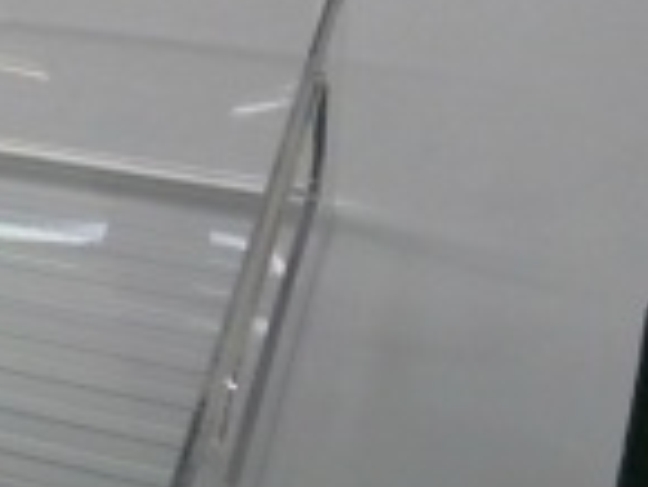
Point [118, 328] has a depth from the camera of 22 centimetres.
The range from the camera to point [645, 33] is 31 centimetres.
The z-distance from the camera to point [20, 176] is 26 centimetres.
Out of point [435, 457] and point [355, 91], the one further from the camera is point [355, 91].
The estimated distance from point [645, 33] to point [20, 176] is 19 centimetres.
